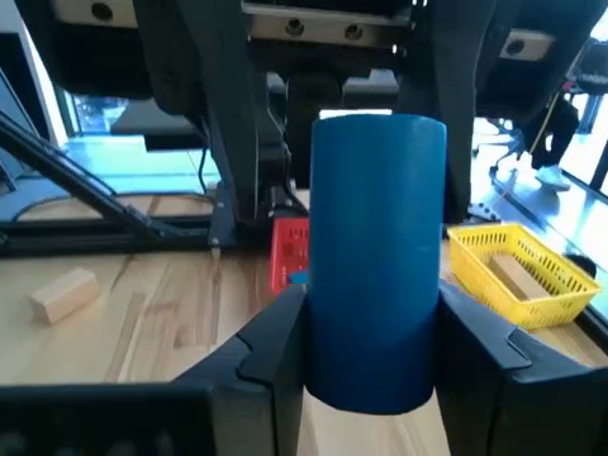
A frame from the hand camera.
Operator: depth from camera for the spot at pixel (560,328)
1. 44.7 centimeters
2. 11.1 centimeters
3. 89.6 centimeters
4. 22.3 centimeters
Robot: 1
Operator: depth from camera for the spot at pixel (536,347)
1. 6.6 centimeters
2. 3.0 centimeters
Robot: 1
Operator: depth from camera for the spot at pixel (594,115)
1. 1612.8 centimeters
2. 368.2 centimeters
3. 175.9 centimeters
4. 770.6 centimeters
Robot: 2
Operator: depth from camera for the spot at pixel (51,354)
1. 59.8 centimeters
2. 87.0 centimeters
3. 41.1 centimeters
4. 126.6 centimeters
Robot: 3
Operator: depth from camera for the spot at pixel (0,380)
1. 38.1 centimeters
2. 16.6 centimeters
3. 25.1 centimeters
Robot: 1
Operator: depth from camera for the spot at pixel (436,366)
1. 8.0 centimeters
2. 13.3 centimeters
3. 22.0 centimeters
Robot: 1
